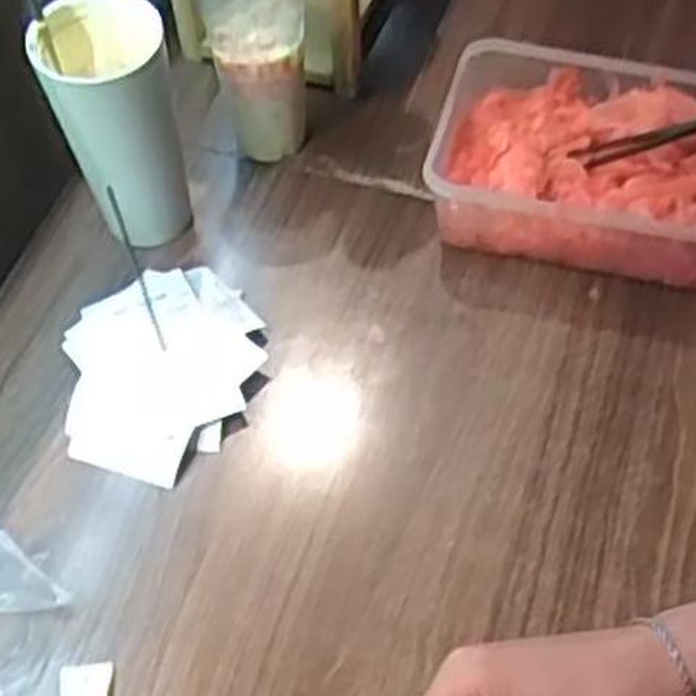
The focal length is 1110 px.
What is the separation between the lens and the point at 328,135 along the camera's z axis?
3.087 ft

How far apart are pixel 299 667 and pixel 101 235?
37.9cm

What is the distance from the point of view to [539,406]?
2.541ft

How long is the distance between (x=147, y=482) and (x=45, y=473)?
0.070 meters

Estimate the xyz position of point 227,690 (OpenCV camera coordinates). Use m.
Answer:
(-0.072, 0.209, 0.664)

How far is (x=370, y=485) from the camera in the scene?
2.475 ft

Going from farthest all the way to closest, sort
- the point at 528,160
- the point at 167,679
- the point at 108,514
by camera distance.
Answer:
1. the point at 528,160
2. the point at 108,514
3. the point at 167,679

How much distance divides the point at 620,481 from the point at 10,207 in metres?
0.475

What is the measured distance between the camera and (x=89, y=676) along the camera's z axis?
26.37 inches

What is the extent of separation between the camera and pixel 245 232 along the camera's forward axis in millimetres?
881

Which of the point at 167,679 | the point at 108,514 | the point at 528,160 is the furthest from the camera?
the point at 528,160

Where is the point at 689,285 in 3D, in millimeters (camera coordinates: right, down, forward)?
(258, -47, 823)

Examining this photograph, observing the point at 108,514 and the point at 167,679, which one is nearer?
the point at 167,679

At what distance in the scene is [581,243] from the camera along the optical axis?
806 millimetres

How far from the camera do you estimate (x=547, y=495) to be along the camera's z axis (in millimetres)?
731

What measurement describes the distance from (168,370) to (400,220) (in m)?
0.223

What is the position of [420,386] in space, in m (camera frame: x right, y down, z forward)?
(0.053, 0.028, 0.791)

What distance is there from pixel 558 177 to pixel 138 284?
0.316 m

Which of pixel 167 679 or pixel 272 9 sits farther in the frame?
pixel 272 9

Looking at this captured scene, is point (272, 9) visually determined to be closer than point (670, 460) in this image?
No

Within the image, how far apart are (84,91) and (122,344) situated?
0.173 metres

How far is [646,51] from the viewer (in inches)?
40.19

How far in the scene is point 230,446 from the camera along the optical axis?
76.2 cm
